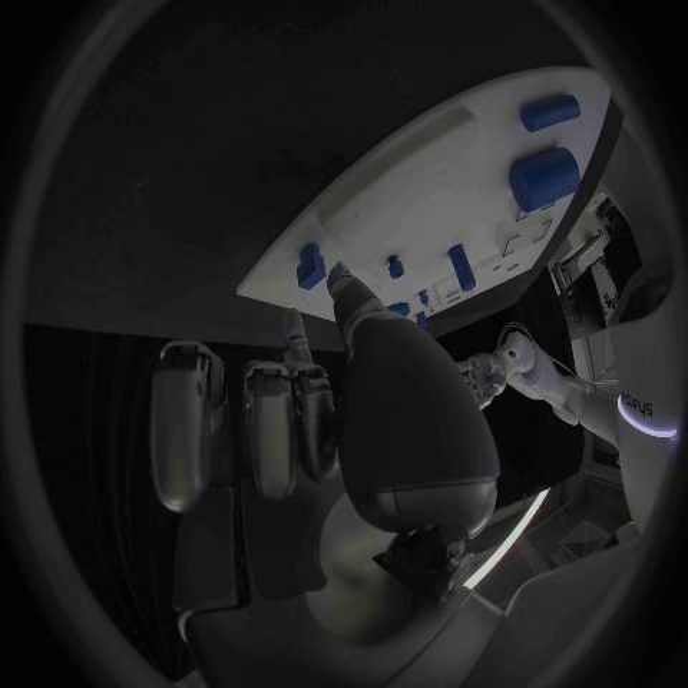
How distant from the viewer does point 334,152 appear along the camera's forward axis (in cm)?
9.7

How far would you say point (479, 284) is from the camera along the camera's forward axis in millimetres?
294

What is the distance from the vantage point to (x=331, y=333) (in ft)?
1.268

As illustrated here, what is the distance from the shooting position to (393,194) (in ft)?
0.351

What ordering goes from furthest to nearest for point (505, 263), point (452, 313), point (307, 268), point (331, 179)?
point (452, 313), point (505, 263), point (307, 268), point (331, 179)

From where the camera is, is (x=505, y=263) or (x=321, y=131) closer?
(x=321, y=131)

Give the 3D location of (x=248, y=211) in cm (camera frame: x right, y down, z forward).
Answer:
(-6.5, -7.6, 11.6)

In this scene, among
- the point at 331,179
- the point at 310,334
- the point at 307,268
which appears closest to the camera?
the point at 331,179

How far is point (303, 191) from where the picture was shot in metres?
0.116

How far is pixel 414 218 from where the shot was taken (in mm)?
129

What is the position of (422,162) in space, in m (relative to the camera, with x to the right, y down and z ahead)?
(0.049, -0.085, 0.087)

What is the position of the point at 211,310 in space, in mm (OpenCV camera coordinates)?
(-157, -33, 204)

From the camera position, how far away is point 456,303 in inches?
14.95

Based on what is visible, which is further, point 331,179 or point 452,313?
point 452,313

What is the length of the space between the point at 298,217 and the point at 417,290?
21.7 centimetres

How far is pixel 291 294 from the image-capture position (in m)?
0.215

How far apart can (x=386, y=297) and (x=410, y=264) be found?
3.74 inches

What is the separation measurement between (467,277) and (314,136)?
0.166 metres

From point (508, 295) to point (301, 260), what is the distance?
2.042 ft

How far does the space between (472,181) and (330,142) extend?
10.2 centimetres

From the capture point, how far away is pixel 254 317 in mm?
249

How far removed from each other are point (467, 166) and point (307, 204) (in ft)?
0.378
